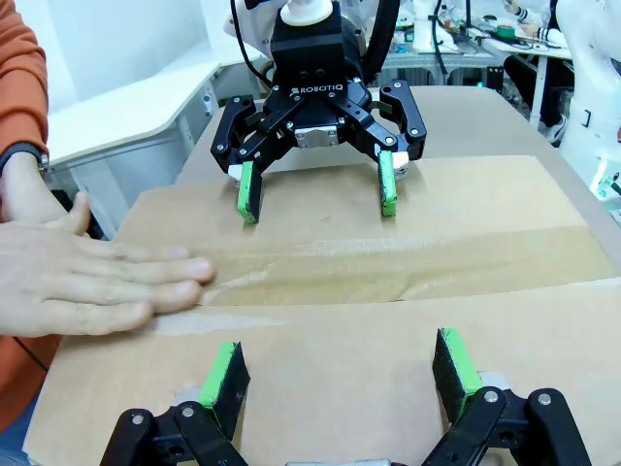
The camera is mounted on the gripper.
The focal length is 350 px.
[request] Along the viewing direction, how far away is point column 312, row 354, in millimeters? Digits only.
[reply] 155
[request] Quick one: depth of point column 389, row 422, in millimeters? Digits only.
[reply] 120
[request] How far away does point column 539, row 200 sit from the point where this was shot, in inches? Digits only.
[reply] 8.1
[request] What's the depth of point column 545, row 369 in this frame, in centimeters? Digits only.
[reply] 12.2
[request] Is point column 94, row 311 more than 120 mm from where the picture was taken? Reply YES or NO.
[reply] YES
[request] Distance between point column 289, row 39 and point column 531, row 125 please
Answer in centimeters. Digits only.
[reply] 49.9
